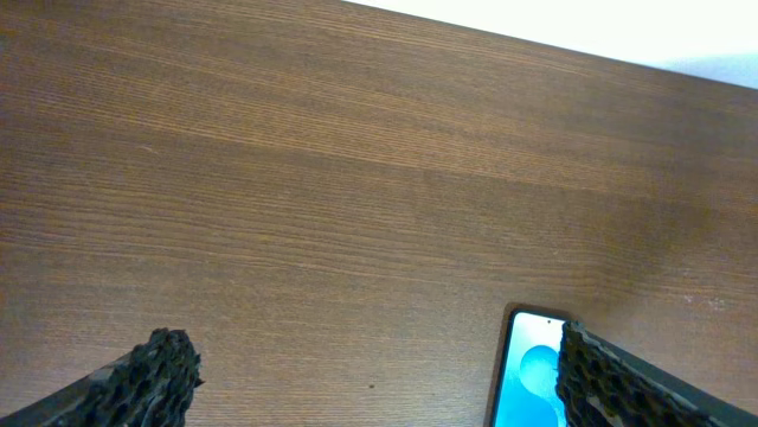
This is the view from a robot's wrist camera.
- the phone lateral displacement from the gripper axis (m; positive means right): +0.138
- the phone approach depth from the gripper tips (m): 0.171
